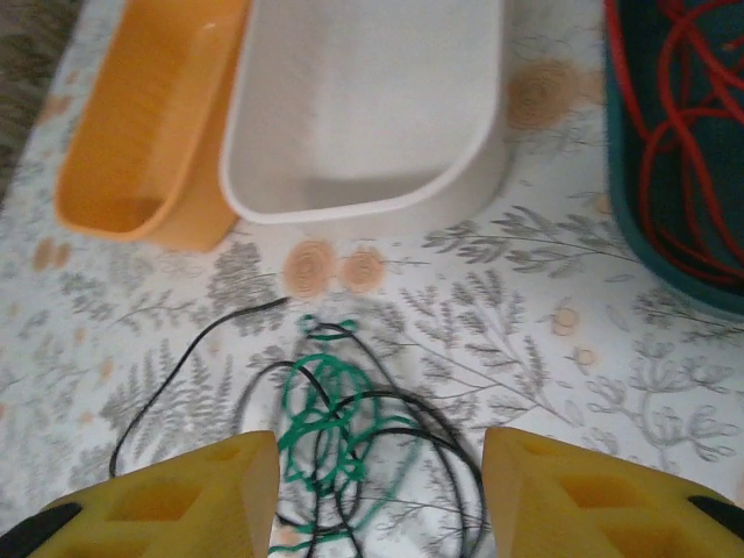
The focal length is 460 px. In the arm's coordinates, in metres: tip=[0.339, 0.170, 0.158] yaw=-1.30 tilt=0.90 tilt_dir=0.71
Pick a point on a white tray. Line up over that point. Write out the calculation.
White tray: pixel (365, 130)
Going straight down, the gripper lands at: (523, 443)
Offset right in the image ~ -0.076 m
Offset up in the image ~ 0.198 m
Image right, in the arm's axes = (cos(yaw), sin(yaw)) = (cos(-1.30), sin(-1.30)) = (0.267, -0.964)
Image up, in the arm's axes = (-sin(yaw), cos(yaw)) = (0.964, 0.267)
Move = offset right * image right + offset up * image up = -0.076 * (0.267, -0.964) + 0.198 * (0.964, 0.267) = (0.171, 0.126) m
Goal = tip + move = (0.339, 0.170) + (0.171, 0.126) = (0.510, 0.296) m
Distance to move = sqrt(0.171**2 + 0.126**2) = 0.212 m
Lined up already (within 0.02 m)? 0.212 >= 0.02, so no
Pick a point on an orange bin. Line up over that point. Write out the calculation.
Orange bin: pixel (141, 177)
Going straight down, the gripper lands at: (523, 443)
Offset right in the image ~ -0.302 m
Offset up in the image ~ 0.230 m
Image right, in the arm's axes = (cos(yaw), sin(yaw)) = (cos(-1.30), sin(-1.30)) = (0.267, -0.964)
Image up, in the arm's axes = (-sin(yaw), cos(yaw)) = (0.964, 0.267)
Move = offset right * image right + offset up * image up = -0.302 * (0.267, -0.964) + 0.230 * (0.964, 0.267) = (0.141, 0.353) m
Goal = tip + move = (0.339, 0.170) + (0.141, 0.353) = (0.480, 0.523) m
Distance to move = sqrt(0.141**2 + 0.353**2) = 0.380 m
Lined up already (within 0.02 m)? 0.380 >= 0.02, so no
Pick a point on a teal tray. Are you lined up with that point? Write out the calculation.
Teal tray: pixel (646, 28)
Going straight down, the gripper lands at: (523, 443)
Offset right in the image ~ 0.089 m
Offset up in the image ~ 0.192 m
Image right, in the arm's axes = (cos(yaw), sin(yaw)) = (cos(-1.30), sin(-1.30)) = (0.267, -0.964)
Image up, in the arm's axes = (-sin(yaw), cos(yaw)) = (0.964, 0.267)
Move = offset right * image right + offset up * image up = 0.089 * (0.267, -0.964) + 0.192 * (0.964, 0.267) = (0.209, -0.035) m
Goal = tip + move = (0.339, 0.170) + (0.209, -0.035) = (0.548, 0.135) m
Distance to move = sqrt(0.209**2 + (-0.035)**2) = 0.212 m
Lined up (within 0.02 m)? 0.212 >= 0.02, so no
